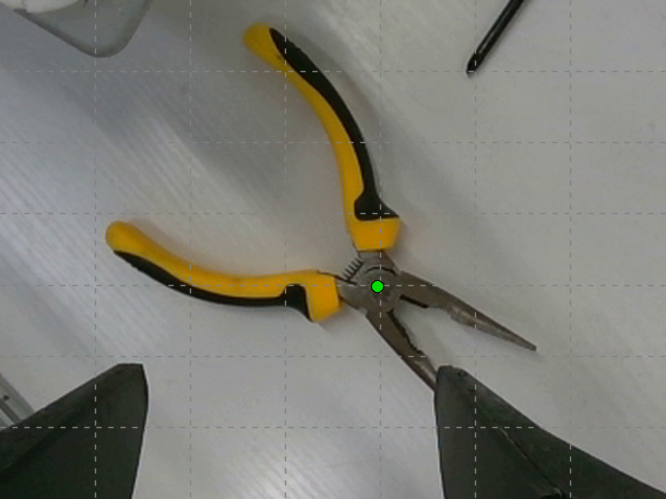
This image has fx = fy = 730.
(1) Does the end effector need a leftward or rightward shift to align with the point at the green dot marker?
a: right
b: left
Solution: a
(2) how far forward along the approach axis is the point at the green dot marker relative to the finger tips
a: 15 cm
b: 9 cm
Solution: b
